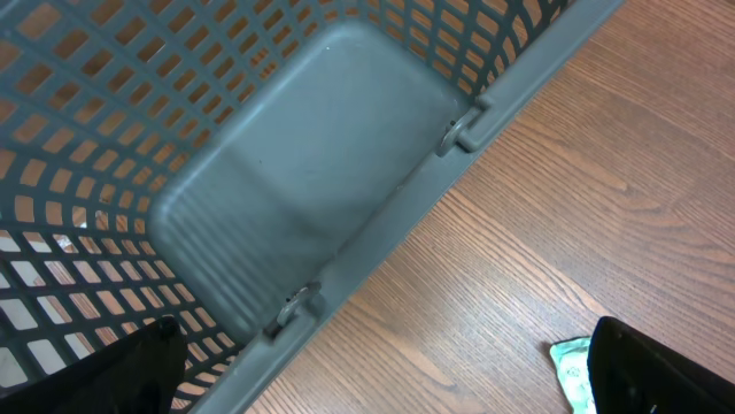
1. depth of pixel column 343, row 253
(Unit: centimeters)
Roughly 14.5 centimeters.
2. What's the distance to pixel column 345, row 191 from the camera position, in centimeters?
Roughly 42.6 centimeters.
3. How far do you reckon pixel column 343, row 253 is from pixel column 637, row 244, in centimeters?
Roughly 38.3 centimeters.
